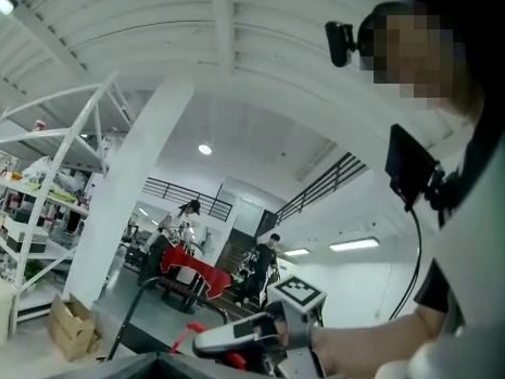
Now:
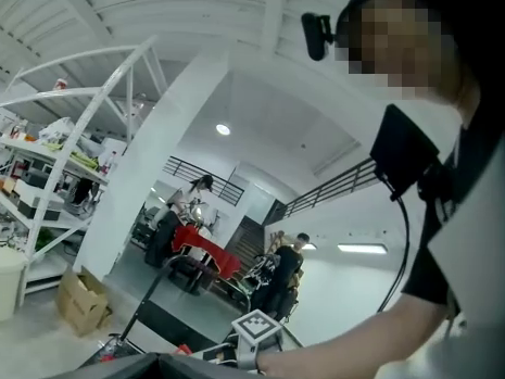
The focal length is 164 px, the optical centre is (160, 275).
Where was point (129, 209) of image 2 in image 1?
[110, 238]
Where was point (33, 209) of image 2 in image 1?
[19, 243]
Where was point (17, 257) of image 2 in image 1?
[8, 288]
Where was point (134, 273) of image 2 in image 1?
[125, 297]
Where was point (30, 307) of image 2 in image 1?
[23, 335]
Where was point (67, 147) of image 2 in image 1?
[45, 185]
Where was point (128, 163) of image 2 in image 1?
[106, 194]
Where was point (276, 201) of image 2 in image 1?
[265, 211]
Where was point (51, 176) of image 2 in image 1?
[33, 213]
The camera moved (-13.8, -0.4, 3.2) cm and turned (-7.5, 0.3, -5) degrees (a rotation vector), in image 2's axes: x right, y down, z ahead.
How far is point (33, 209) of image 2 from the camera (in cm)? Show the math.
Match in image 1: (19, 243)
Lens distortion: too large to triangulate
Depth by eye ≈ 79.8 cm
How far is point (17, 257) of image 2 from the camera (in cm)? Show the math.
Match in image 1: (8, 288)
Lens distortion: too large to triangulate
Depth by eye ≈ 77.3 cm
